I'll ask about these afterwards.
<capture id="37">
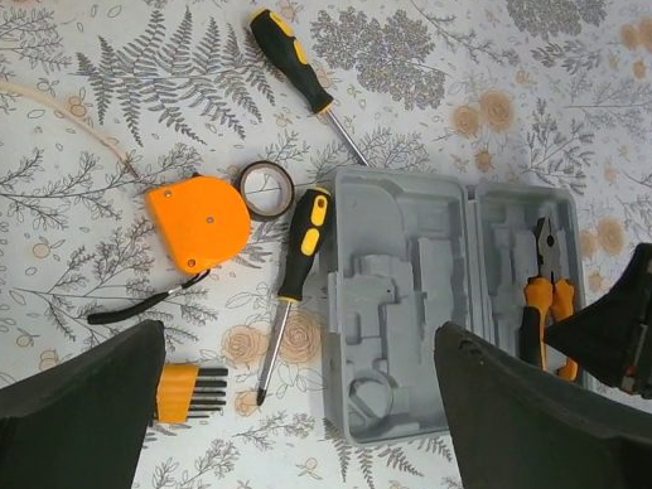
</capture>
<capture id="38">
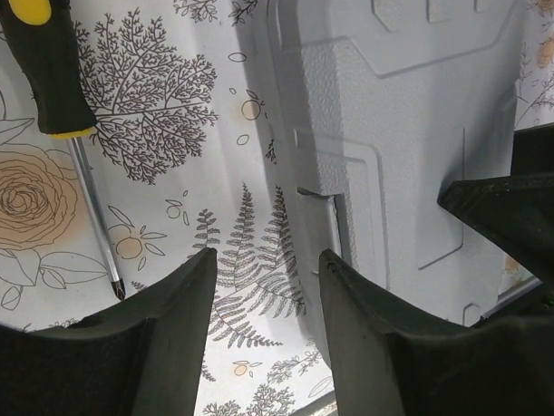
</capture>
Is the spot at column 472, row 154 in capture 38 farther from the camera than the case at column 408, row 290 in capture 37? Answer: No.
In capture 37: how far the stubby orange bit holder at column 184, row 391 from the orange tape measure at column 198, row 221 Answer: 10.9 cm.
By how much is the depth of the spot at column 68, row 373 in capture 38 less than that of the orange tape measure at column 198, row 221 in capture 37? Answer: 26.5 cm.
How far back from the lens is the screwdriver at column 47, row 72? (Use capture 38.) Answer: 10.9 cm.
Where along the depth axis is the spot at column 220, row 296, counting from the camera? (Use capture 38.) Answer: 18.0 cm.
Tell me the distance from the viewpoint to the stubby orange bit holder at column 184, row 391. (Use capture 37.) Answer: 30.3 cm.
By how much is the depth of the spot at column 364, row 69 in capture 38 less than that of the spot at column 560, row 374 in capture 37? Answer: 31.3 cm.
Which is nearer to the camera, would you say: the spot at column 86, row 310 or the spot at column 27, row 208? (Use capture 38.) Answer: The spot at column 27, row 208.
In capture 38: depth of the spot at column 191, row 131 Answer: 15.0 cm.
